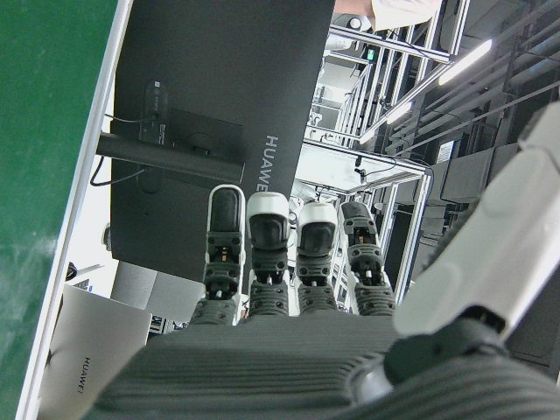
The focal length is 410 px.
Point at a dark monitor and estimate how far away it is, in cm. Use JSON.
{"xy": [216, 76], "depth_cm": 63.0}
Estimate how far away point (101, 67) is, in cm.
24.1
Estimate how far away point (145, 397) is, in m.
0.09
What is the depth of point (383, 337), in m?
0.11
